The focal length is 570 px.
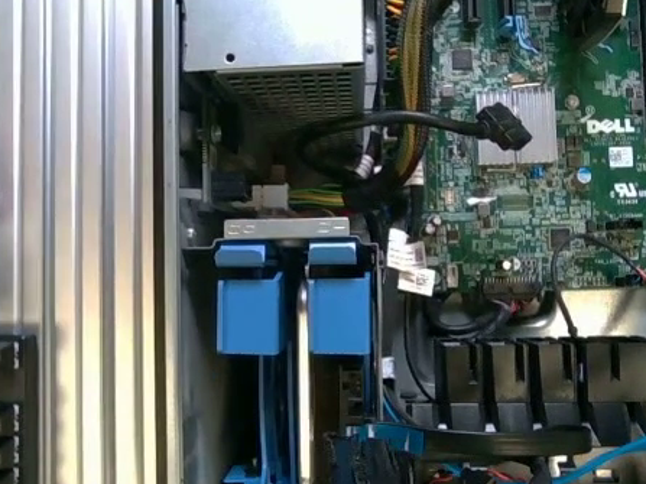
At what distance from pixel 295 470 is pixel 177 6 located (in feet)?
0.57

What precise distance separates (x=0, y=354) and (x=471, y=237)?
0.949 feet

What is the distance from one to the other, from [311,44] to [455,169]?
0.17 m

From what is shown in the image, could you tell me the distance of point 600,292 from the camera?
0.34 m

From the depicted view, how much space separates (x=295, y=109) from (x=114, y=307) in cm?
20.3

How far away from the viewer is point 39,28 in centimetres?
38.1

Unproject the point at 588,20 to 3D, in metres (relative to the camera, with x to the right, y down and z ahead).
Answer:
(0.133, -0.110, 0.284)

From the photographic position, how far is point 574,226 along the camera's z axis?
329 millimetres

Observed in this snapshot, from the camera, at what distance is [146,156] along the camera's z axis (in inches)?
14.67

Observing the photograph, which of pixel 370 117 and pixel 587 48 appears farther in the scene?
pixel 587 48

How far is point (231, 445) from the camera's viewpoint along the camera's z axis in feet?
0.84

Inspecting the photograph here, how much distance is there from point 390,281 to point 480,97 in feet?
0.43

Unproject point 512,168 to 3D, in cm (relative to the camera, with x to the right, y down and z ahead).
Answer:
(10.9, -4.3, 32.9)

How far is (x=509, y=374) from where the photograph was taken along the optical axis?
254mm

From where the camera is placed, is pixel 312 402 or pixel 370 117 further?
pixel 370 117

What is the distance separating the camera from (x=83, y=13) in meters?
0.38

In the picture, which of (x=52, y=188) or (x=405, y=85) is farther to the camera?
(x=52, y=188)

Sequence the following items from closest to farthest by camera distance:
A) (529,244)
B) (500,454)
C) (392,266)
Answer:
(500,454)
(392,266)
(529,244)

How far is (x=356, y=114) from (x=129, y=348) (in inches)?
8.69

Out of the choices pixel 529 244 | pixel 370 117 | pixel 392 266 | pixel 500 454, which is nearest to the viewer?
pixel 500 454

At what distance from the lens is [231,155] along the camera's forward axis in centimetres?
23.4

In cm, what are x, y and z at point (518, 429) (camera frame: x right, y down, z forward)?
(8.5, 8.2, 24.9)

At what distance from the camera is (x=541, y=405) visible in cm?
25.2
